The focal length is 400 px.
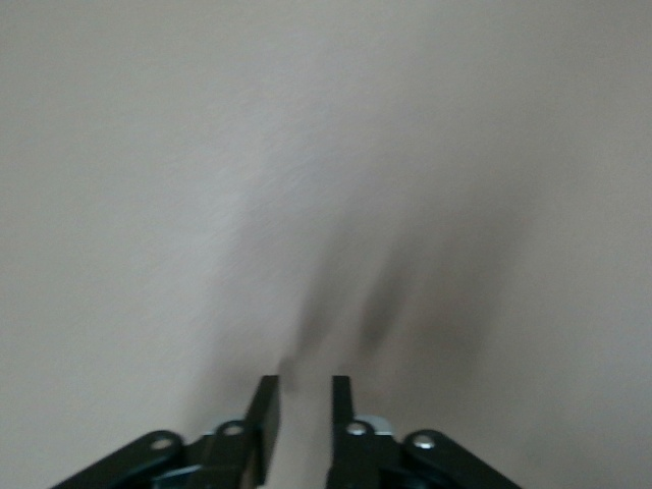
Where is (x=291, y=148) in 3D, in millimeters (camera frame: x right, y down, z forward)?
(-16, -42, 167)

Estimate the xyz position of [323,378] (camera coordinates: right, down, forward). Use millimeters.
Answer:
(-2, 56, 170)

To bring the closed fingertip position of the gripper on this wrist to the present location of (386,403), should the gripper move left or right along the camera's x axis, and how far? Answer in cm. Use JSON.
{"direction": "right", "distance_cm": 3.5}

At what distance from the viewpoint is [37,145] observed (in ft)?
0.530

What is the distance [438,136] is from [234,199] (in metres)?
0.091

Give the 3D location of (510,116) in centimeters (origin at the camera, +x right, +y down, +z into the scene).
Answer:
(7.9, -5.7, 17.0)

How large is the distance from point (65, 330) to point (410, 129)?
169mm

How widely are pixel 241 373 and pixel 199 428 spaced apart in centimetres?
3.1

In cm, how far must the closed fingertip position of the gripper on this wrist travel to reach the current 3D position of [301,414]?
1.1

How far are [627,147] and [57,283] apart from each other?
252mm

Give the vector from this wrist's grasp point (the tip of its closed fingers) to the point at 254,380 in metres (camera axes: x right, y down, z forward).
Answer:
(-0.022, -0.006, 0.005)

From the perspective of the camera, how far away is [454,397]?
6.77 inches

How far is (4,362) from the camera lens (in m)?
0.165

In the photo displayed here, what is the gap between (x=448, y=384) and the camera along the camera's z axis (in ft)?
0.564

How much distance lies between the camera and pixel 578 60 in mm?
170

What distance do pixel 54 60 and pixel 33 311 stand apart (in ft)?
0.341

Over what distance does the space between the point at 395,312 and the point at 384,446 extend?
6.4 cm

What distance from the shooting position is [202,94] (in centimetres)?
16.4

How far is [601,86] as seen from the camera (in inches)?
6.72

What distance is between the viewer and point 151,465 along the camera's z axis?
10.1cm

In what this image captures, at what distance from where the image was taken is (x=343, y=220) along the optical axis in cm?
16.9
